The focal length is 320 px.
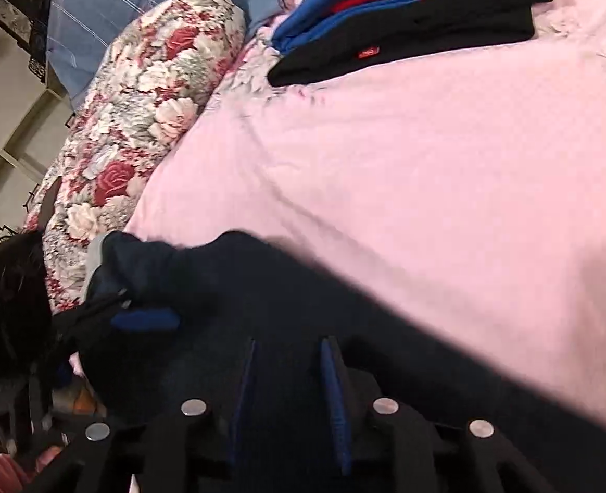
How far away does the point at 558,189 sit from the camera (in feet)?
0.396

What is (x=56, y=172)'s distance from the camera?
1.858 feet

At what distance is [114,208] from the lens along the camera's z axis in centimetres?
44.5

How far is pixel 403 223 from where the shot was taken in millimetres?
171

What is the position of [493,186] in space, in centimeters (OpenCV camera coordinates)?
(10.1, -3.3, 14.6)

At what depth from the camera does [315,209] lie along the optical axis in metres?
0.219

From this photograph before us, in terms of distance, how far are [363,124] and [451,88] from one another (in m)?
0.074

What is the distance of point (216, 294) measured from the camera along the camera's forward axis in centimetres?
19.7

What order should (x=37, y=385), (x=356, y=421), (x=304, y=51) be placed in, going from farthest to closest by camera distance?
1. (x=304, y=51)
2. (x=37, y=385)
3. (x=356, y=421)

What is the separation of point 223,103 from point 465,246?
41.9cm

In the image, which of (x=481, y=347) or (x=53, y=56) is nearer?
(x=481, y=347)

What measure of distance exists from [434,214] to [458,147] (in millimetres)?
49

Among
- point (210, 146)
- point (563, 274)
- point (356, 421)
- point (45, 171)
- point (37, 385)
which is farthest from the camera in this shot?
point (45, 171)

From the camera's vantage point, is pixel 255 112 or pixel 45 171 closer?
pixel 255 112

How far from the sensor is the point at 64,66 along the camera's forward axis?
999mm

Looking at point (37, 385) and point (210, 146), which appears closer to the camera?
point (37, 385)

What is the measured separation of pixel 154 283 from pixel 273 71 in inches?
10.21

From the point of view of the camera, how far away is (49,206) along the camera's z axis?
492 millimetres

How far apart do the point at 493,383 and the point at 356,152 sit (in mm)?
173

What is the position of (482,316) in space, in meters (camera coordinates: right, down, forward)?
(0.078, 0.029, 0.121)

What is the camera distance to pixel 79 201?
422mm

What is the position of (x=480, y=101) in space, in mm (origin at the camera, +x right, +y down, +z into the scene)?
(118, -97, 172)

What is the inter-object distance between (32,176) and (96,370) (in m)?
2.416
